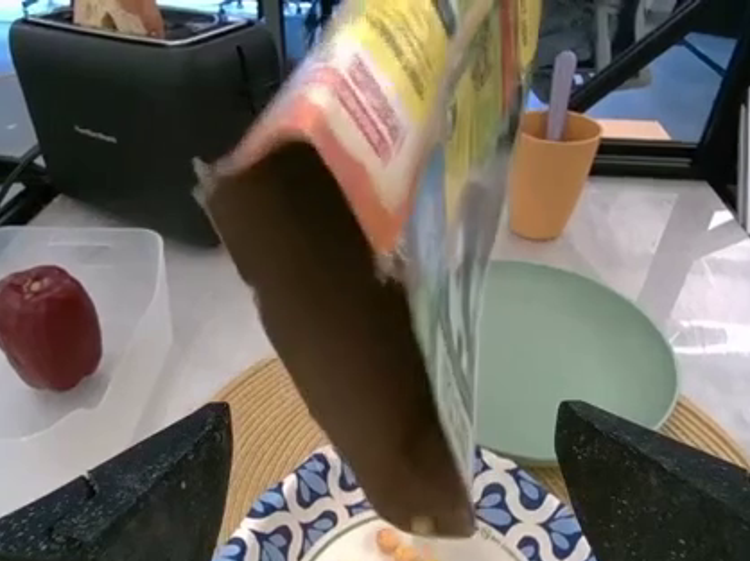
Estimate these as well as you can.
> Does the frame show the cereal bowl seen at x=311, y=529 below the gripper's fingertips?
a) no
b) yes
b)
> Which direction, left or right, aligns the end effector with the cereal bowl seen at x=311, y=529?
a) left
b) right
a)
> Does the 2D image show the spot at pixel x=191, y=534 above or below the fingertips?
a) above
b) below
b)
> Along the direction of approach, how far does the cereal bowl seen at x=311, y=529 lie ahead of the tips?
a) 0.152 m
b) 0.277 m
a)
